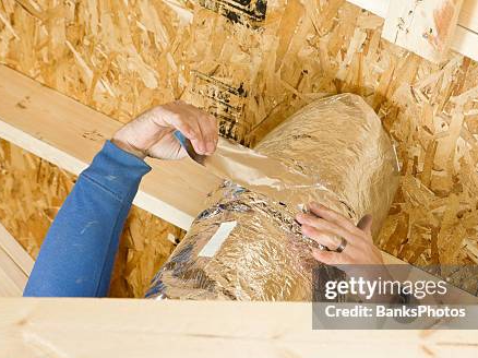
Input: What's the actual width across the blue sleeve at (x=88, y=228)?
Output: Approx. 0.10 metres.
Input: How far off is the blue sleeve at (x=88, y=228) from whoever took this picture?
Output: Approx. 1.88 metres.
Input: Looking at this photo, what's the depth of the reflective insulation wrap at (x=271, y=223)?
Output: Approx. 1.73 metres.
